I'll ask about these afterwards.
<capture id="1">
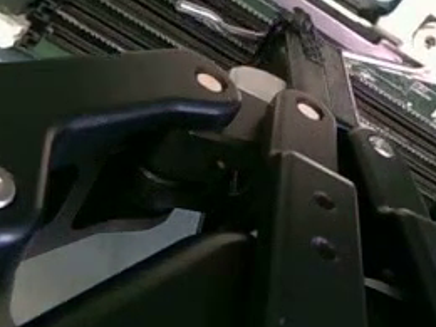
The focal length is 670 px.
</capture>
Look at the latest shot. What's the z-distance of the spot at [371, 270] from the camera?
10.5 cm

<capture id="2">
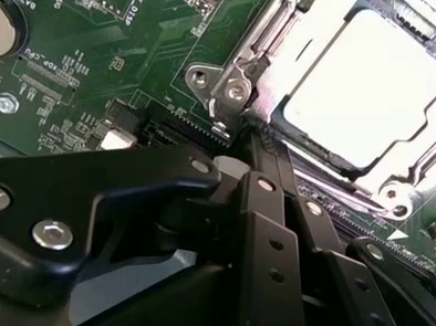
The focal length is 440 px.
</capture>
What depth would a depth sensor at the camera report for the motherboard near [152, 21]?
14.5 cm

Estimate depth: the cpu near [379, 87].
14.2 cm

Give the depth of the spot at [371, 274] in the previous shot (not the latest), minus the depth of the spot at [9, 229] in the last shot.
3.3 cm

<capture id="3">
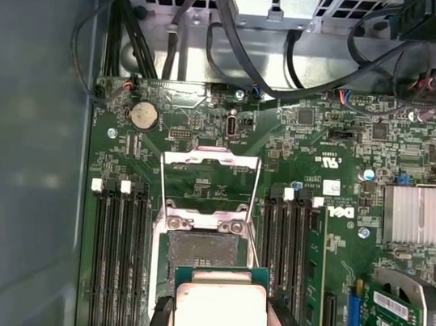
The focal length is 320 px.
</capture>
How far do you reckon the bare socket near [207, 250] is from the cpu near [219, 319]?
9.2 cm

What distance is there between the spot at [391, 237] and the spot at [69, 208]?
23.0 cm

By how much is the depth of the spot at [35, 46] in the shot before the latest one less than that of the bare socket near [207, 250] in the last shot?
8.4 cm

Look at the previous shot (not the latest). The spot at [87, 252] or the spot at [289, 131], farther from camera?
the spot at [289, 131]

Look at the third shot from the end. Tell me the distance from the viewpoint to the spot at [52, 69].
10.0 cm

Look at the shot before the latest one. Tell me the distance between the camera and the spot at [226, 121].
15.5 cm

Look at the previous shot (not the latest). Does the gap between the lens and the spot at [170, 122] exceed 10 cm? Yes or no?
yes

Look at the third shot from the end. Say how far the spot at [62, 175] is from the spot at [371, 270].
5.0 cm

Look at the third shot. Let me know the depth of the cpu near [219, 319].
14.3 cm

